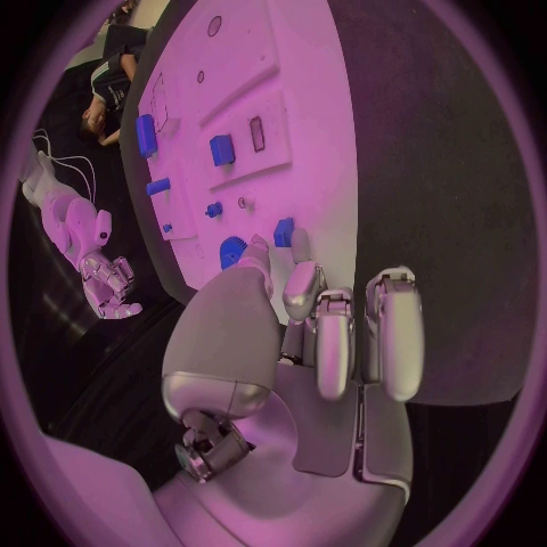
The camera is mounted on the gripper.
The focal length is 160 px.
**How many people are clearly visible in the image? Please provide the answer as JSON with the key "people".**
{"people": 1}

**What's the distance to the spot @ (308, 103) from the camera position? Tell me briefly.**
Close to 3.4 inches.

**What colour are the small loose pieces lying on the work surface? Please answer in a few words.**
Blue.

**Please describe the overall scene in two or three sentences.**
A robotic hand with metallic and grey fingers reaches over a pale, pink-tinted work surface on which several small blue parts are laid out. A second robotic hand is visible to the left, and a person in dark clothing appears near the upper left. The view is circular and distorted, with dark edges.

